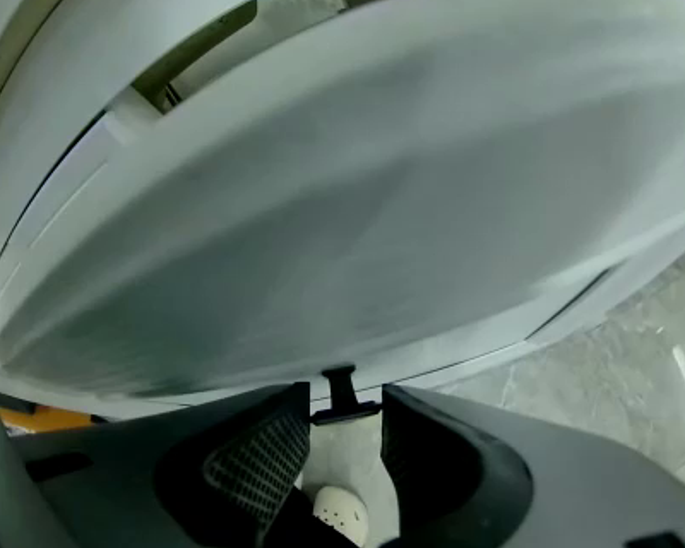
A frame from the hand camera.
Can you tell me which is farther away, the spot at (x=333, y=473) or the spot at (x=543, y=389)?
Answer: the spot at (x=333, y=473)
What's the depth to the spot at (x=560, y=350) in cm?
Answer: roughly 46.1 centimeters
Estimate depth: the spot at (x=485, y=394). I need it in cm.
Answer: roughly 48.2 centimeters
